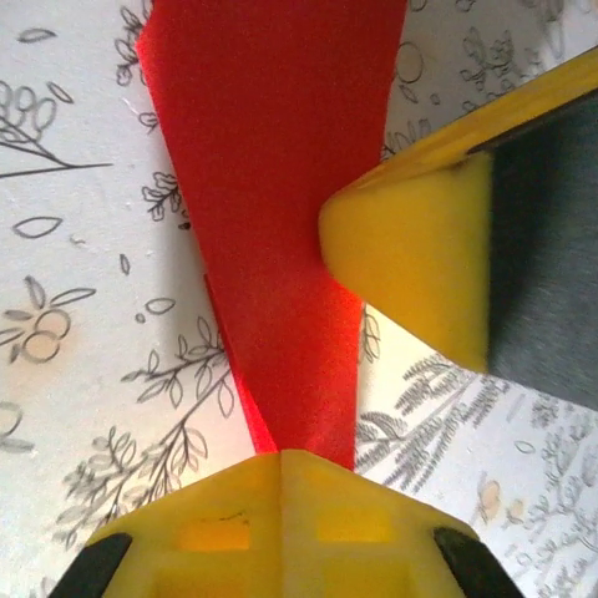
**Question:** How far does the red paper located at (270,87) sit from the gripper fingertips? A rough figure will do.
**Answer:** Approximately 74 mm.

